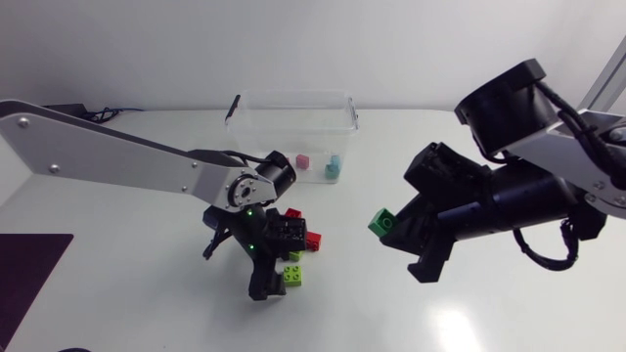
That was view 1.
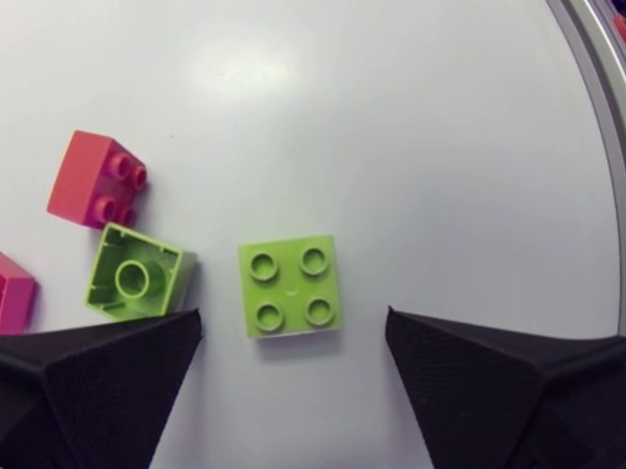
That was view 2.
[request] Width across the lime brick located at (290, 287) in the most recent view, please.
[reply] Maybe 31 mm.
